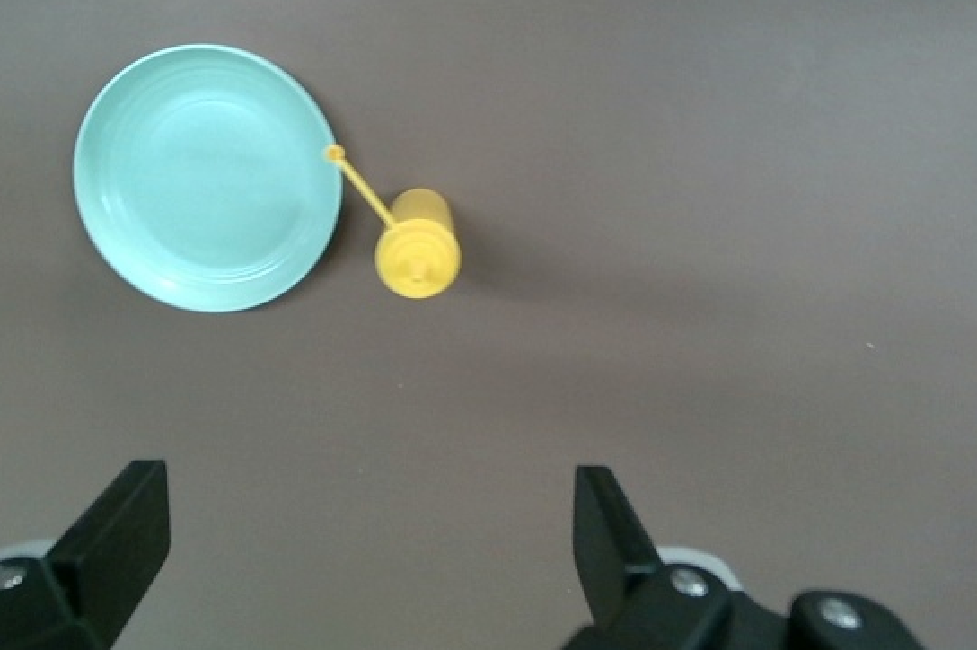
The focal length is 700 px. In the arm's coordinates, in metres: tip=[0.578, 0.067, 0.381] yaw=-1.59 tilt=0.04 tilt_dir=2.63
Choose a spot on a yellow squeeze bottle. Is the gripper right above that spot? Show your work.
Yellow squeeze bottle: at (415, 252)
Where the gripper would land: (406, 272)
Offset right in the picture ≈ 0.005 m
Offset up in the picture ≈ 0.011 m
Picture right, in the arm's axes = (cos(yaw), sin(yaw)) = (cos(-1.59), sin(-1.59)) = (-0.019, -1.000)
Picture up, in the arm's axes = (-sin(yaw), cos(yaw)) = (1.000, -0.019)
Move = offset right * picture right + offset up * picture up = 0.005 * (-0.019, -1.000) + 0.011 * (1.000, -0.019) = (0.011, -0.005) m
Goal = tip + move = (0.578, 0.067) + (0.011, -0.005) = (0.589, 0.062) m
Distance to move = sqrt(0.011^2 + (-0.005)^2) = 0.012 m
Lined up (within 0.02 m)? 0.012 < 0.02, so yes
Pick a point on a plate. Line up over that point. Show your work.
Plate: at (209, 193)
Where the gripper would land: (406, 272)
Offset right in the picture ≈ -0.157 m
Offset up in the picture ≈ 0.031 m
Picture right, in the arm's axes = (cos(yaw), sin(yaw)) = (cos(-1.59), sin(-1.59)) = (-0.019, -1.000)
Picture up, in the arm's axes = (-sin(yaw), cos(yaw)) = (1.000, -0.019)
Move = offset right * picture right + offset up * picture up = -0.157 * (-0.019, -1.000) + 0.031 * (1.000, -0.019) = (0.034, 0.156) m
Goal = tip + move = (0.578, 0.067) + (0.034, 0.156) = (0.612, 0.223) m
Distance to move = sqrt(0.034^2 + 0.156^2) = 0.160 m
Lined up already (within 0.02 m)? 0.160 >= 0.02, so no
